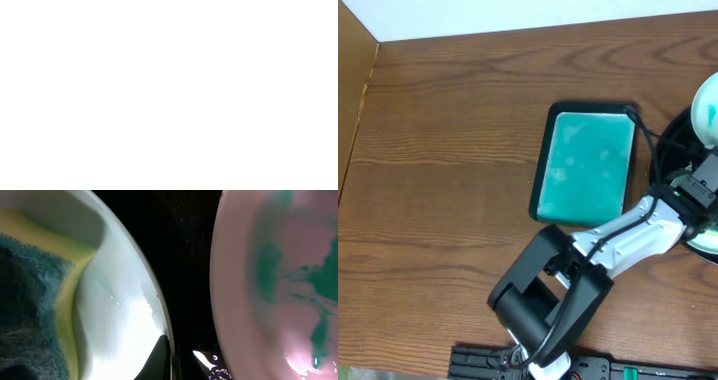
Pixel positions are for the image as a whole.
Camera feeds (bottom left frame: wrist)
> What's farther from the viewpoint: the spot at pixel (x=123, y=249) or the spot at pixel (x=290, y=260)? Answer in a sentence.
Between the spot at pixel (x=290, y=260) and the spot at pixel (x=123, y=249), the one that lies farther from the camera is the spot at pixel (x=123, y=249).
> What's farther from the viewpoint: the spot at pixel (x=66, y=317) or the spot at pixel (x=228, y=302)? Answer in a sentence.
Between the spot at pixel (x=228, y=302) and the spot at pixel (x=66, y=317), the one that lies farther from the camera is the spot at pixel (x=66, y=317).
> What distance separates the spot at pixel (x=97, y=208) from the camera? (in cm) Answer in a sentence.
The camera sees the spot at pixel (x=97, y=208) at a depth of 9.3 cm.
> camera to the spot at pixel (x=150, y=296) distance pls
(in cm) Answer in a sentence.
The spot at pixel (x=150, y=296) lies at roughly 9.8 cm from the camera.
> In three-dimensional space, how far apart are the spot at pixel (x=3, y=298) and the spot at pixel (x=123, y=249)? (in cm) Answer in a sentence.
The distance from the spot at pixel (x=3, y=298) to the spot at pixel (x=123, y=249) is 6.0 cm.
